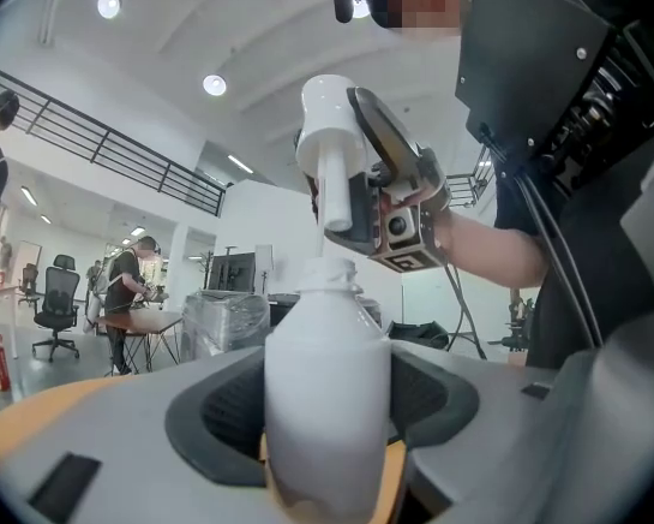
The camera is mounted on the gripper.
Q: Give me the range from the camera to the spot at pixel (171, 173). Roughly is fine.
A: ~3.9 metres
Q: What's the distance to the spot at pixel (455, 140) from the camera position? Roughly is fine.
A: ~5.4 metres
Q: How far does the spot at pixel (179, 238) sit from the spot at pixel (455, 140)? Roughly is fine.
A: ~10.3 metres
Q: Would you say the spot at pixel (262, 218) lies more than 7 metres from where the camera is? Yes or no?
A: no
